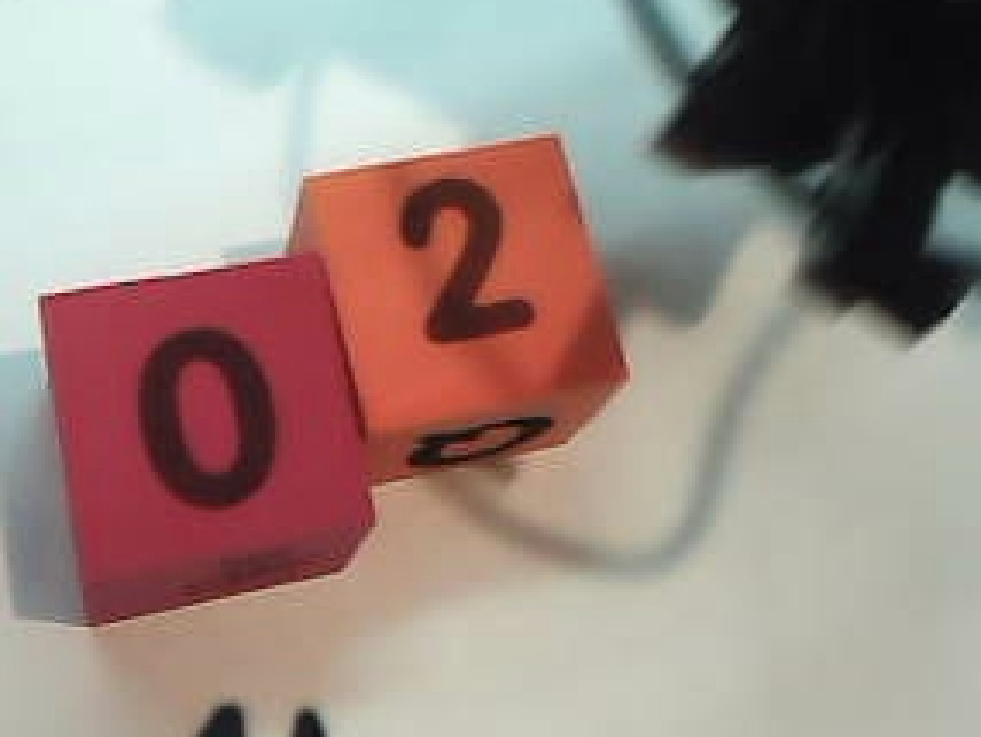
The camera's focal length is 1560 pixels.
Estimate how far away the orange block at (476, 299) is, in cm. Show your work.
True span ~ 5.1 cm
Edges: (341, 333), (601, 268)
Span in the image = sqrt((601 - 341)**2 + (333 - 268)**2) = 268 px
Depth = focal length * true span / span in the image = 1560 * 5.1 / 268 = 29.7 cm
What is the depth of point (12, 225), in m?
0.331
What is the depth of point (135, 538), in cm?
26.0
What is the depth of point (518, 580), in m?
0.317
